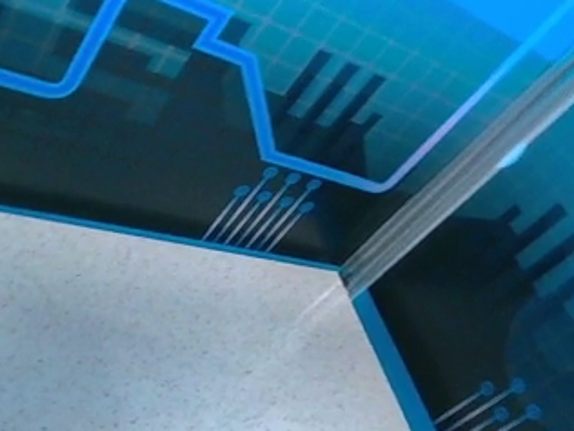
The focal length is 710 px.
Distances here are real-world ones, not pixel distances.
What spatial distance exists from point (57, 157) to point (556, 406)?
2.091ft

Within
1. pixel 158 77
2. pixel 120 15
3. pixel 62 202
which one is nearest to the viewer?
pixel 120 15

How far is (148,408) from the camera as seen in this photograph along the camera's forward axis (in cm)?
68.0

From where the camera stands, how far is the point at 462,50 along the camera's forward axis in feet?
2.709

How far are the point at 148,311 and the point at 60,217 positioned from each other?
0.149 meters

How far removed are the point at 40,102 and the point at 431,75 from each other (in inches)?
17.31

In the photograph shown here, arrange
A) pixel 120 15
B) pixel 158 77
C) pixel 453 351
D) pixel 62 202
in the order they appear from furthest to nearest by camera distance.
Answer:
pixel 453 351 > pixel 62 202 > pixel 158 77 > pixel 120 15

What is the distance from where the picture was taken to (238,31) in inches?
27.65

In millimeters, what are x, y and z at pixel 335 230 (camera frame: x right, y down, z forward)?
(66, 22, 1016)

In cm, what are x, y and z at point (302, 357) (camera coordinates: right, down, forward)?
(1.8, 17.7, 88.1)

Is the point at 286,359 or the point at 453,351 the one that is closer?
the point at 286,359

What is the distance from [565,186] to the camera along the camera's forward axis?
888 millimetres

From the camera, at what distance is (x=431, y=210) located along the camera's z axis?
1.009m

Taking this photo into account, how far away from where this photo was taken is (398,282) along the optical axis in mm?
1053

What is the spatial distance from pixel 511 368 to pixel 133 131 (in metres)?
0.543

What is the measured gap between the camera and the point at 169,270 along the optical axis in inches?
32.84

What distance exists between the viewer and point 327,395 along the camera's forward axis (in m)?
0.861

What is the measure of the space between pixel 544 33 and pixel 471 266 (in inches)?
11.99

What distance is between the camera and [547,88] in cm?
90.4

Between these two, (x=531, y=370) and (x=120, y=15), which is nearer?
(x=120, y=15)

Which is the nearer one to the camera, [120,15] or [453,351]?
[120,15]

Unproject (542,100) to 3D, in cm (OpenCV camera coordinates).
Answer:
(31.3, -14.0, 90.8)

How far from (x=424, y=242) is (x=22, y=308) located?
1.908 feet
